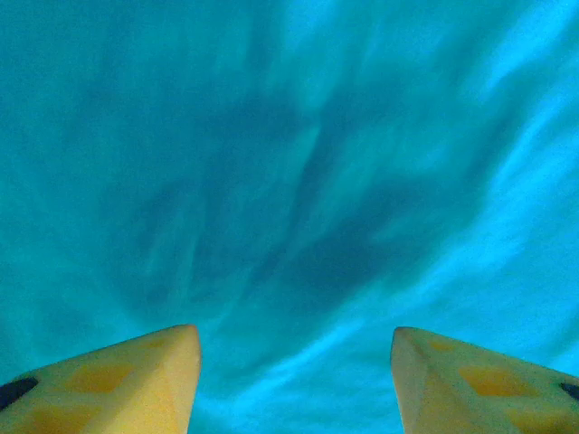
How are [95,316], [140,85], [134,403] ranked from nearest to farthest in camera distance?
[134,403] → [140,85] → [95,316]

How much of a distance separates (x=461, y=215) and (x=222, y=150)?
2.87 inches

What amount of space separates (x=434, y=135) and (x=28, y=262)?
0.435ft

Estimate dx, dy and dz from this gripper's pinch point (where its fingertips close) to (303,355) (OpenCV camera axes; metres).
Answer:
(0.003, 0.013, 0.026)

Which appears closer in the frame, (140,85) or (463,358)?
(463,358)

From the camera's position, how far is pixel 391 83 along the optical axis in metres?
0.095

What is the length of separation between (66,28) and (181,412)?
0.104 m

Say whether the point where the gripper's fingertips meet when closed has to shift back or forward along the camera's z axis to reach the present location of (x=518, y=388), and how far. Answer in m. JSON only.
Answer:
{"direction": "back", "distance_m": 0.029}

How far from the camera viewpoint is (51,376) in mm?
65

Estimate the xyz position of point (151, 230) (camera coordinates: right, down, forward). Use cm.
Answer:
(-4.3, 0.4, 10.9)

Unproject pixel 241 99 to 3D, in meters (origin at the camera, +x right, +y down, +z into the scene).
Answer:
(-0.013, -0.032, 0.098)

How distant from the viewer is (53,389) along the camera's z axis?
61mm

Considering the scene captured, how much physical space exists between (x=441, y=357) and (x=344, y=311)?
1.75 inches

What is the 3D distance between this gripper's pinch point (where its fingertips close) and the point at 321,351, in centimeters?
2.9

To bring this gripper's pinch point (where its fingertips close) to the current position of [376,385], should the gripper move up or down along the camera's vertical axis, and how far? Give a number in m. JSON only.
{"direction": "down", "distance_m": 0.024}

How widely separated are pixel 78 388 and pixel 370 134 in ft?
0.296

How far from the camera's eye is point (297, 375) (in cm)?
12.2

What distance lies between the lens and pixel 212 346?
4.73 inches

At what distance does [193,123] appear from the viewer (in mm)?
100

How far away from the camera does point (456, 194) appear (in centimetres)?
10.2

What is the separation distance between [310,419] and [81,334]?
0.086 metres

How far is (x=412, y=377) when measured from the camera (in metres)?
0.079

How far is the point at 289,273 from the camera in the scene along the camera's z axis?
0.364ft

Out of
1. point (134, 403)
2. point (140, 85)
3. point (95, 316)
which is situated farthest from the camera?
point (95, 316)

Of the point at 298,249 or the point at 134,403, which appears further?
the point at 298,249

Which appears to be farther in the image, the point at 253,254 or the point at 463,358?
the point at 253,254

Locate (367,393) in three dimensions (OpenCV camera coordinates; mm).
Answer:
(27, 62, 122)
